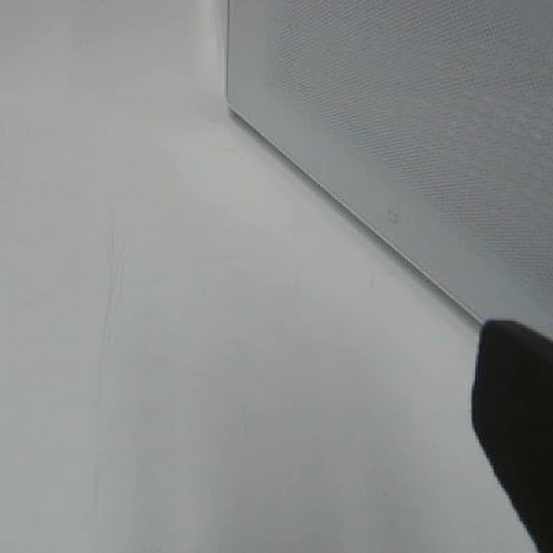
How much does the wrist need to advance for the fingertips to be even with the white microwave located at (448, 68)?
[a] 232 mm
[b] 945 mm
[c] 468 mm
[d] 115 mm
[a]
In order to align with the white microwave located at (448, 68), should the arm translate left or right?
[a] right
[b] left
[a]
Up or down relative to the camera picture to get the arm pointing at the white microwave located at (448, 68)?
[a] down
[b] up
[b]
